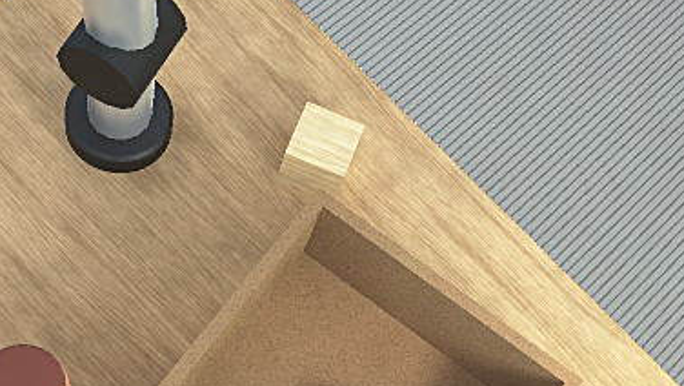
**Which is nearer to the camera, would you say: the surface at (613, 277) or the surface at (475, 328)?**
surface at (475, 328)

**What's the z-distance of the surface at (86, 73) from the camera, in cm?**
111

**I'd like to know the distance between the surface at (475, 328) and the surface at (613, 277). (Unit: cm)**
92

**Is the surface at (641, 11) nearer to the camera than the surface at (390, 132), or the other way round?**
surface at (390, 132)

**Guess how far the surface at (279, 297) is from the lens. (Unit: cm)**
123

